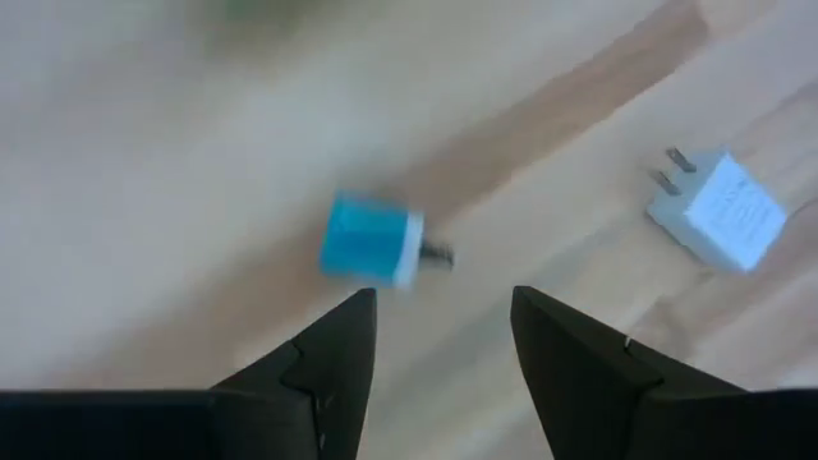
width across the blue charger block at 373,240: 3.4 cm
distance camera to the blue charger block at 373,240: 14.9 cm
